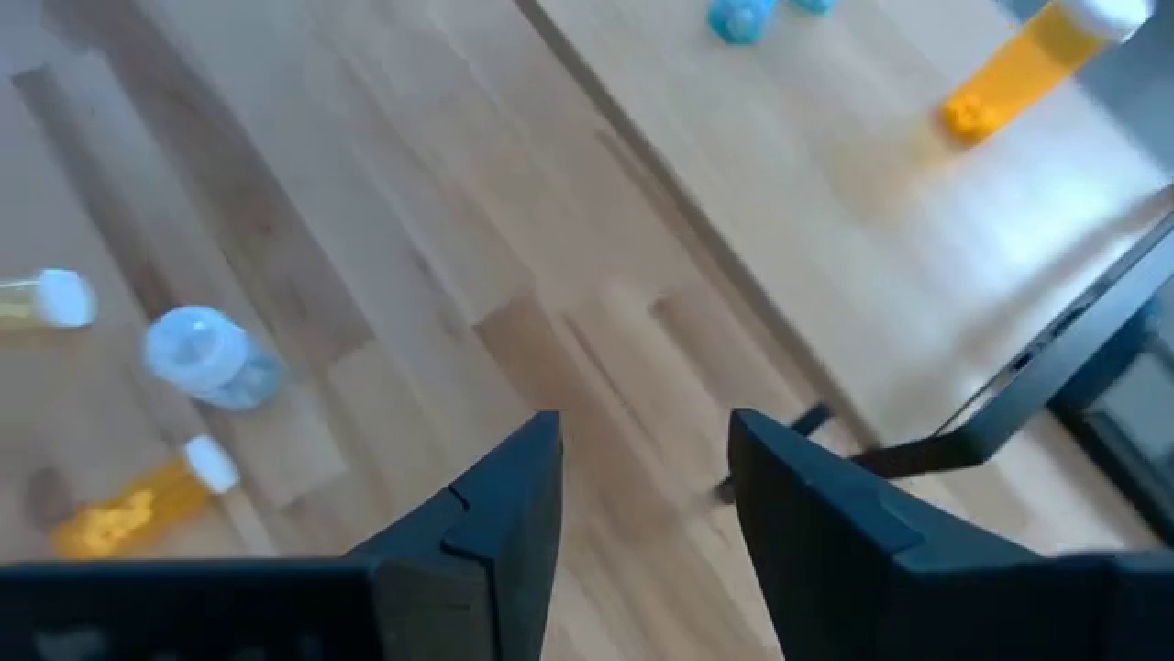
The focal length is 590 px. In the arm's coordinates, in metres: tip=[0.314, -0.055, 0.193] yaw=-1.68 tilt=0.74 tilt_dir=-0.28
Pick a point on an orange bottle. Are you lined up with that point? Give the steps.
Orange bottle: at (120, 524)
Spot straight below the gripper: (557, 510)
Offset right in the image ≈ -0.192 m
Offset up in the image ≈ -0.011 m
Image right, in the arm's axes = (cos(yaw), sin(yaw)) = (cos(-1.68), sin(-1.68)) = (-0.109, -0.994)
Image up, in the arm's axes = (-sin(yaw), cos(yaw)) = (0.994, -0.109)
Move = offset right × image right + offset up × image up = -0.192 × (-0.109, -0.994) + (-0.011) × (0.994, -0.109) = (0.010, 0.192) m
Goal = tip + move = (0.314, -0.055) + (0.010, 0.192) = (0.324, 0.137) m
Length of the move = √(0.010² + 0.192²) = 0.192 m
Lined up (within 0.02 m)? 0.192 ≥ 0.02, so no
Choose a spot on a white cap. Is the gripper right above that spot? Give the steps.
White cap: at (63, 296)
Spot straight below the gripper: (557, 510)
Offset right in the image ≈ -0.234 m
Offset up in the image ≈ 0.088 m
Image right, in the arm's axes = (cos(yaw), sin(yaw)) = (cos(-1.68), sin(-1.68)) = (-0.109, -0.994)
Image up, in the arm's axes = (-sin(yaw), cos(yaw)) = (0.994, -0.109)
Move = offset right × image right + offset up × image up = -0.234 × (-0.109, -0.994) + 0.088 × (0.994, -0.109) = (0.113, 0.223) m
Goal = tip + move = (0.314, -0.055) + (0.113, 0.223) = (0.427, 0.168) m
Length of the move = √(0.113² + 0.223²) = 0.250 m
Lined up (within 0.02 m)? 0.250 ≥ 0.02, so no
